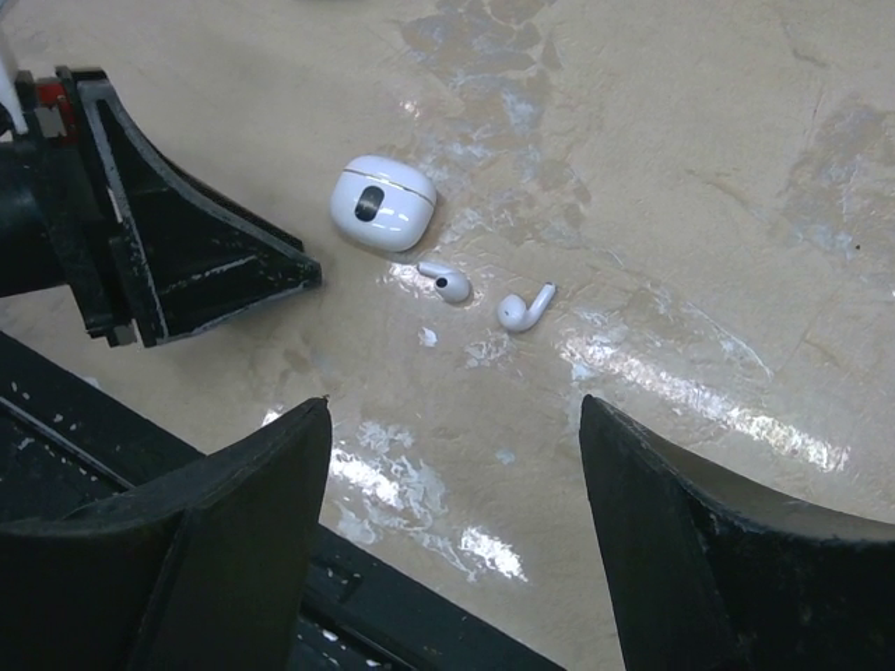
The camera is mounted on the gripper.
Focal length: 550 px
What's the forward offset of the white charging case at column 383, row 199 from the fingertips along the tool axis?
Answer:
14.8 cm forward.
In the left-right direction, how far is the white charging case from the fingers?
Answer:
Should be 3.6 cm left.
